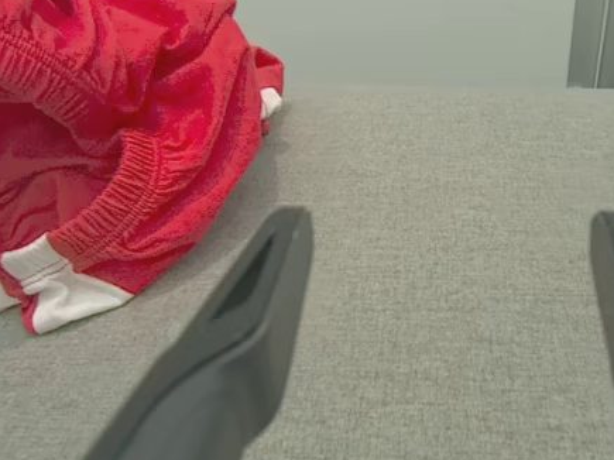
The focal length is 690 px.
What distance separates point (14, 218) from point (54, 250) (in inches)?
1.65

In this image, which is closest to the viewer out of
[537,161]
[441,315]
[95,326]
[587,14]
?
[441,315]

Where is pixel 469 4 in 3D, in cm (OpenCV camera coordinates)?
(17.5, -24.5, 71.9)

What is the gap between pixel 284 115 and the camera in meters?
0.44

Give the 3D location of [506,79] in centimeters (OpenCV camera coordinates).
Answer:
(22.7, -17.2, 75.6)

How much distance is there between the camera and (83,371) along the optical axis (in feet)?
0.89

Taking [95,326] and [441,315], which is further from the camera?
[95,326]

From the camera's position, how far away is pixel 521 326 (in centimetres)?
25.3

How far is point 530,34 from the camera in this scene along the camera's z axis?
0.72m

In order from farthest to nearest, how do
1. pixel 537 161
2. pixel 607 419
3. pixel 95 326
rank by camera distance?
pixel 537 161, pixel 95 326, pixel 607 419

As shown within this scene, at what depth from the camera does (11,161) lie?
31.0 centimetres

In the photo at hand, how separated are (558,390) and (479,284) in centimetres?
6.0

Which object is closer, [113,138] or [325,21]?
[113,138]

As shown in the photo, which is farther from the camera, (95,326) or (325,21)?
(325,21)

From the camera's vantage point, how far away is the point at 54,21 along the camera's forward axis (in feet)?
0.93

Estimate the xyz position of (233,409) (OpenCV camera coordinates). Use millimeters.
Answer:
(-8, 20, 80)

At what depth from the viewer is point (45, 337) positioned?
0.29 m

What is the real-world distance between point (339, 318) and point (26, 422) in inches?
4.43

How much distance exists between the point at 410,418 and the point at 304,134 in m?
0.22

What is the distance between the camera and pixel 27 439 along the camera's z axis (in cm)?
25.0

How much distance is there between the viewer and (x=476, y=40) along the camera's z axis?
29.09 inches

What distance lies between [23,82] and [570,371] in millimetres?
216

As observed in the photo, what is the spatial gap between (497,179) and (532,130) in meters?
0.07
